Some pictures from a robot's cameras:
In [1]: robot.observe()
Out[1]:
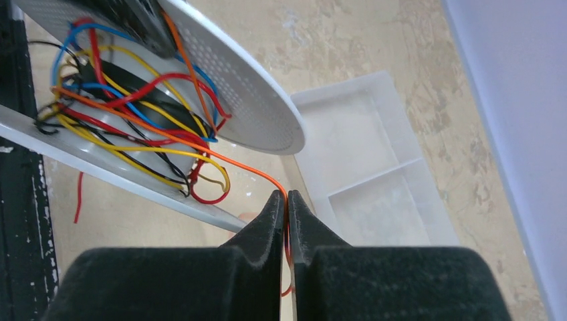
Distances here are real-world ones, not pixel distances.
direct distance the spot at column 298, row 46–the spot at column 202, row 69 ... 369mm
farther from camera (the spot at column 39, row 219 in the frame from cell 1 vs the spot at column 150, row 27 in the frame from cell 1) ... the spot at column 39, row 219 in the frame from cell 1
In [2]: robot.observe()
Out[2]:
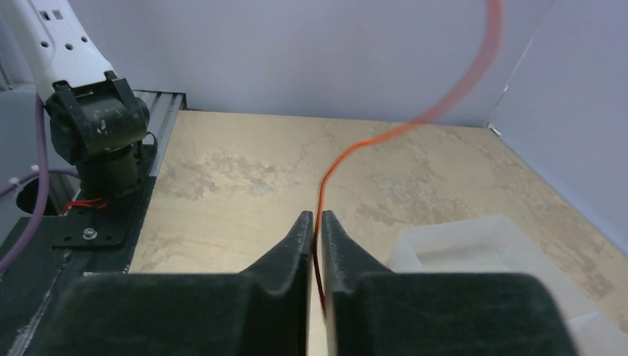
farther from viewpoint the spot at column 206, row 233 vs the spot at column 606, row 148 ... the spot at column 606, row 148
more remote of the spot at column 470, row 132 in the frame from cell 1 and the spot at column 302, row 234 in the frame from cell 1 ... the spot at column 470, row 132 in the frame from cell 1
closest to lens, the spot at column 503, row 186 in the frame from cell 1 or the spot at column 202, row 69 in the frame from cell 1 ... the spot at column 202, row 69 in the frame from cell 1
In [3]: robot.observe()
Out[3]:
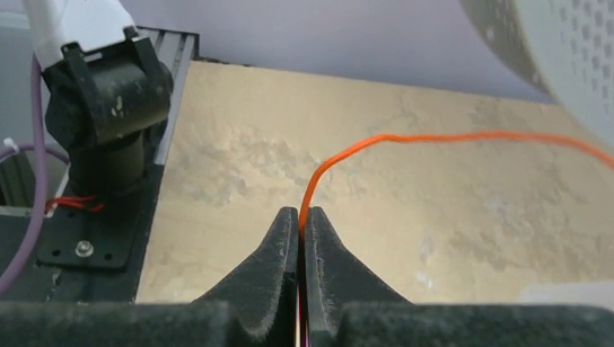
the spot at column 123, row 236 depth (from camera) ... 414mm
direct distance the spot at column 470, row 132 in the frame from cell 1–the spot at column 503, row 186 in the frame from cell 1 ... 119mm
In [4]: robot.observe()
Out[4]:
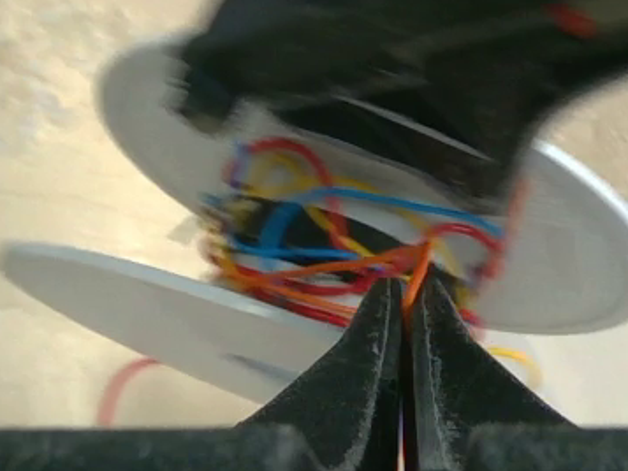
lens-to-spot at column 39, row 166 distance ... 460mm
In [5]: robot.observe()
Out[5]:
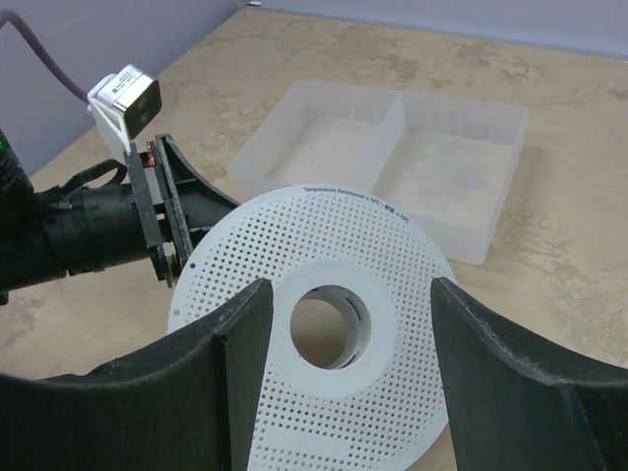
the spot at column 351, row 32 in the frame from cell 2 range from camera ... 634mm
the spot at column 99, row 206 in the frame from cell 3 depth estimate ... 428mm
